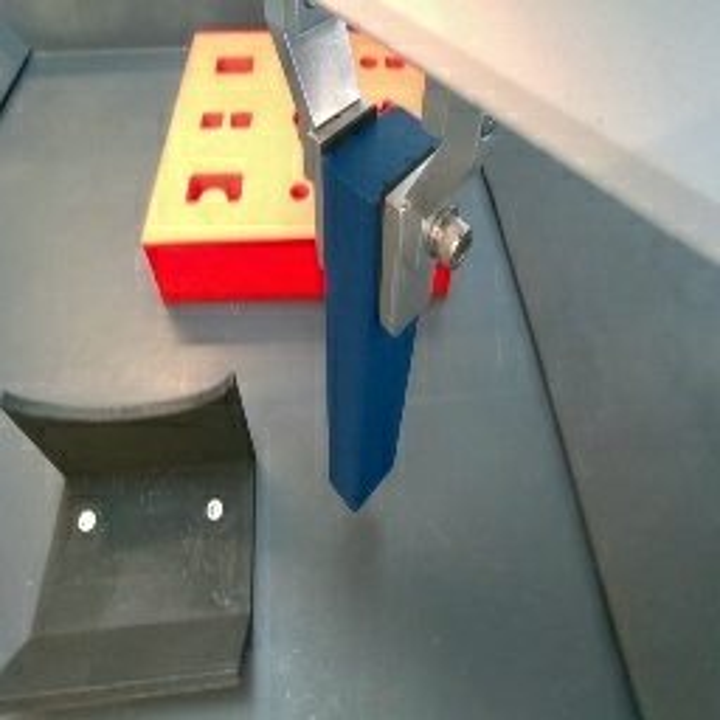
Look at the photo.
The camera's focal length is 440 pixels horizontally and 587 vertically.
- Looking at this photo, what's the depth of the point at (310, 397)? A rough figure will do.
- 314 millimeters.
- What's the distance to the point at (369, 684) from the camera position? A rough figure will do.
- 236 millimeters.
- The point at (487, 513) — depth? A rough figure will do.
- 279 millimeters.
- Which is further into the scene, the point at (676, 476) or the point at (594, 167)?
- The point at (676, 476).
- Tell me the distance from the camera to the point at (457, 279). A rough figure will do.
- 366 millimeters.
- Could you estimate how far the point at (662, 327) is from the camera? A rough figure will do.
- 266 millimeters.
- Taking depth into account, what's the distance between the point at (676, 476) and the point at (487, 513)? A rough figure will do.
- 104 millimeters.
